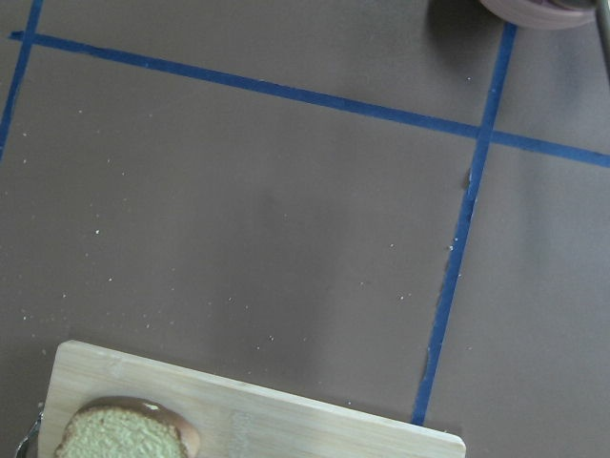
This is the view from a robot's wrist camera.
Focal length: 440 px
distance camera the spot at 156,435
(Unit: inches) Around 13.2 inches
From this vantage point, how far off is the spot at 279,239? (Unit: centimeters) Around 36.6 centimeters
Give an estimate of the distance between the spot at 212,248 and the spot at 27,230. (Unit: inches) Around 6.6 inches
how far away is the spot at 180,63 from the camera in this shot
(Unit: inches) Around 14.9 inches
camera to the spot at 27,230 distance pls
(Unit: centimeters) Around 38.7 centimeters
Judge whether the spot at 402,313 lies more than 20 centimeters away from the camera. Yes
